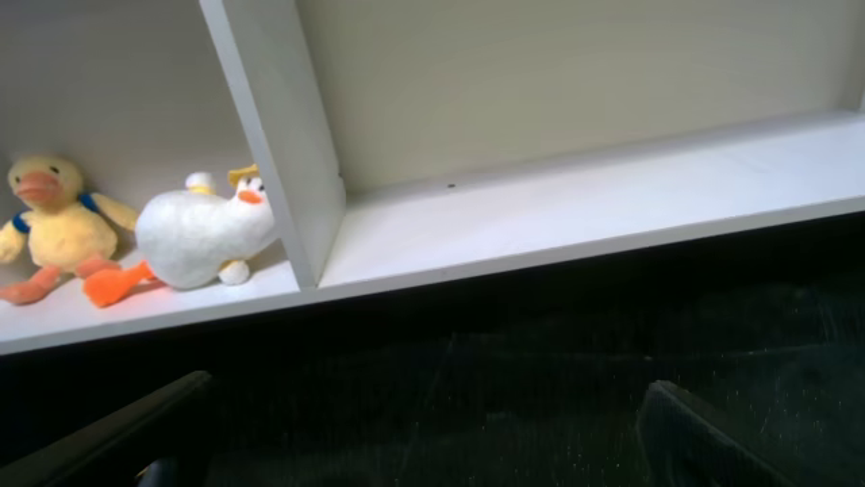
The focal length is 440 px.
To center the gripper's aim on the white divider seen at (257, 31), which vertical direction in the camera picture? Reply in plain English.
Go up.
How far does the hand need to go straight ahead to be even with the yellow duck seen at (64, 227)? Reply in plain English.
About 26.9 centimetres along the axis.
fingertips to the white divider seen at (257, 31), forward component along the gripper's axis only? Reply in plain English.
24.0 centimetres in the pointing direction.
How far do I need to slide sideways to line up with the yellow duck seen at (64, 227)? Reply in plain English.
Roughly 32.8 centimetres left for the yellow duck seen at (64, 227).
